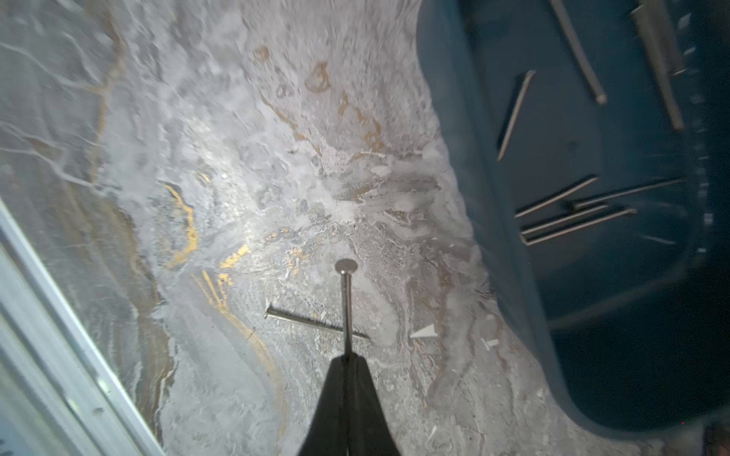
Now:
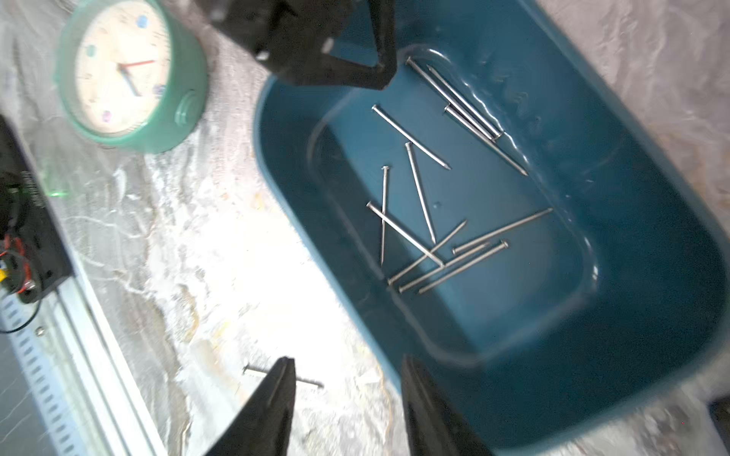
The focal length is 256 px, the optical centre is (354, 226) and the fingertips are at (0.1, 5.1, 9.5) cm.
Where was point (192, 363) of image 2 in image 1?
[181, 297]
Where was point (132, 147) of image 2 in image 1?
out of view
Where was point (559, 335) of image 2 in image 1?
[654, 307]
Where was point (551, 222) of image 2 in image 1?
[675, 194]
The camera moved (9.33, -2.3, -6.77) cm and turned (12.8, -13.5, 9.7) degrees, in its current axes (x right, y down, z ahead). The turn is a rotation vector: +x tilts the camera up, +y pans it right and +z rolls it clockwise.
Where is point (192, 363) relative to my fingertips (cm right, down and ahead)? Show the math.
In image 1: (181, 297)
Lens distortion: small
Without the rotation = (181, 297) rotated by (-12.8, 13.5, -9.7) degrees = (264, 375)
Disparity in x = 264 - 192 = 72 px
Pixels from centre = 264 - 354 = -90 px
Depth = (focal length * move right - pixels from centre * move ahead) / disparity = (256 * 9.33 - (-90) * (-6.77)) / 72 = (2388.48 - 609.3) / 72 = 1779.18 / 72 = 24.7 cm
Right of the camera ≈ -15.7 cm
Down from the camera ≈ 12.4 cm
Offset = (right, down, depth) - fingertips = (-15.7, 12.4, 24.7) - (0.1, 5.1, 9.5) = (-15.8, 7.3, 15.2) cm
If I closed now, would that point be between the fingertips? no
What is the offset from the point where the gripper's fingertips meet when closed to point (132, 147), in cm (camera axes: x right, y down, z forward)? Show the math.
In image 1: out of view, so can't triangulate
Depth by eye ≈ 22.8 cm
Right of the camera ≈ -19.8 cm
Down from the camera ≈ -6.6 cm
Offset = (right, down, depth) - fingertips = (-19.8, -6.6, 22.8) - (0.1, 5.1, 9.5) = (-19.9, -11.7, 13.3) cm
If I closed now, would that point be between the fingertips? no
